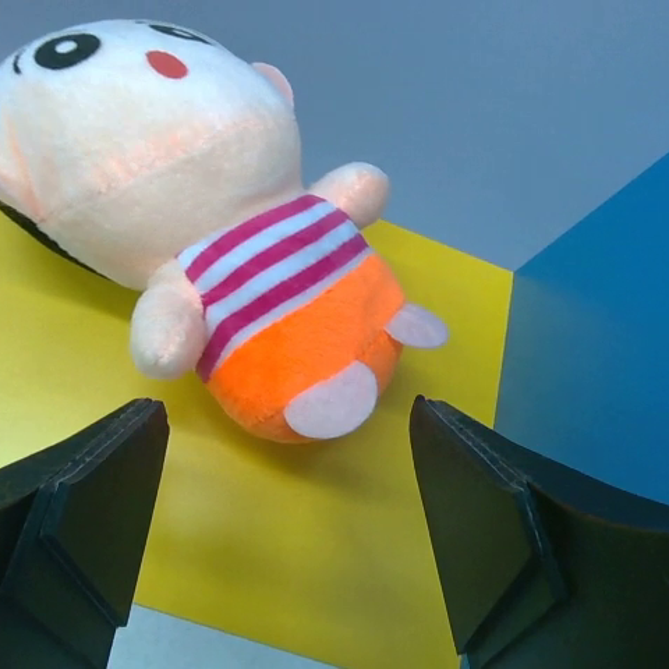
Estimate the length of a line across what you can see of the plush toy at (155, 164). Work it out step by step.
True size ≈ 15.7 cm
Endpoints: (35, 42), (380, 392)
Size in the image = sqrt((380 - 35)^2 + (392 - 42)^2) = 491 px
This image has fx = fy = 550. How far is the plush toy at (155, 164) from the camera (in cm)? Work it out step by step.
Depth = focal length * true size / size in the image = 550 * 15.7 / 491 = 17.6 cm
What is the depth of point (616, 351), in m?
0.191
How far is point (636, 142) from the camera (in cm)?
36.0
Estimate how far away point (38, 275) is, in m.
0.232
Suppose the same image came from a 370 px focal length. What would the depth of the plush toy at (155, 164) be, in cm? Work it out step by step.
Depth = focal length * true size / size in the image = 370 * 15.7 / 491 = 11.8 cm
